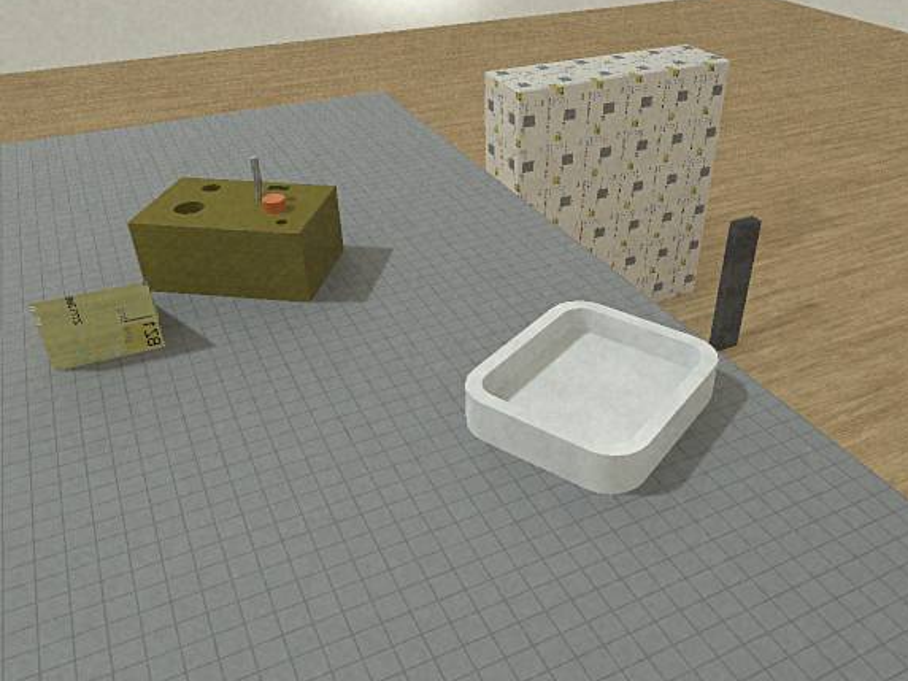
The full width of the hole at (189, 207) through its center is 1.6 centimeters.
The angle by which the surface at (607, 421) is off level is 0°.
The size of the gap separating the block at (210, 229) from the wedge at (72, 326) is 1.3 centimeters.
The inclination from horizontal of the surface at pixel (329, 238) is 90°.
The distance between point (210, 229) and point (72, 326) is 8.4 centimeters.
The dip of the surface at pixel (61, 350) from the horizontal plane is 90°.
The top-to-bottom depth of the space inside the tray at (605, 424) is 1.3 centimeters.
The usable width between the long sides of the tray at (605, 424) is 7.2 centimeters.
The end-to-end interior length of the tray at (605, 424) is 8.4 centimeters.
